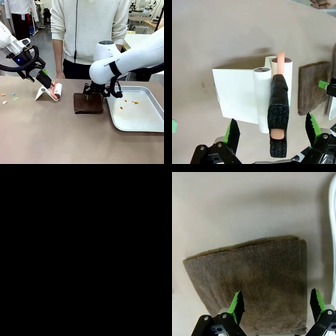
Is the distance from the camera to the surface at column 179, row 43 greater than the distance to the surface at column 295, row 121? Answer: no
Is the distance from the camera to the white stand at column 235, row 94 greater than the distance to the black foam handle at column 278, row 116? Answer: yes
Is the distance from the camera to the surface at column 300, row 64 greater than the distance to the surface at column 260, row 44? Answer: yes
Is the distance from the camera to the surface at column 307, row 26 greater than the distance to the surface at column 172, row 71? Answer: yes
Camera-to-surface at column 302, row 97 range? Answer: approximately 35.2 cm
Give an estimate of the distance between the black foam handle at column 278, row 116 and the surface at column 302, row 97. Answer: approximately 27.1 cm
